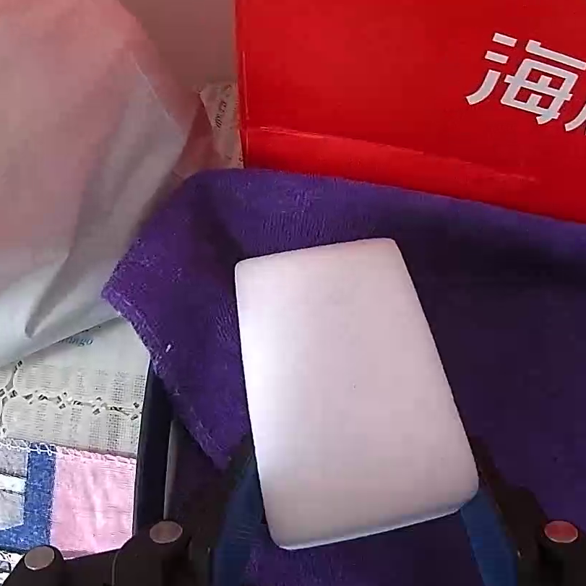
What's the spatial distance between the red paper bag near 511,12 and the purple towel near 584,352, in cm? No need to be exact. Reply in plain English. The real-world distance between the red paper bag near 511,12 and the purple towel near 584,352 is approximately 14 centimetres.
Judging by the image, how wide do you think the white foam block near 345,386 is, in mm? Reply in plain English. Edge to edge, the white foam block near 345,386 spans 48 millimetres.
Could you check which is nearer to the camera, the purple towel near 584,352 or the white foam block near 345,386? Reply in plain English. In this photo, of the purple towel near 584,352 and the white foam block near 345,386, the one closer to the camera is the white foam block.
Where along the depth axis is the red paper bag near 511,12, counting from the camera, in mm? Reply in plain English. From the viewpoint of this photo, the red paper bag near 511,12 is 85 millimetres away.
